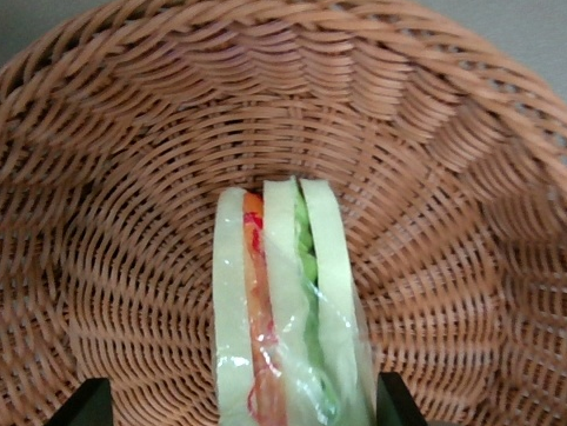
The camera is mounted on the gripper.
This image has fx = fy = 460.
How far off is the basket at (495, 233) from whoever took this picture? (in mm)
around 194 millimeters
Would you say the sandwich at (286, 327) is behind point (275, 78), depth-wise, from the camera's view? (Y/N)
N
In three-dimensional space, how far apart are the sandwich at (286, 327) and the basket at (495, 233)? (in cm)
around 10.6 centimeters
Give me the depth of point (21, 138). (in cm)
around 17.8 centimeters
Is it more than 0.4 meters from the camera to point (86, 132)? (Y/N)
N
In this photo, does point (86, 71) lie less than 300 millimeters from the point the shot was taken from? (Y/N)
Y
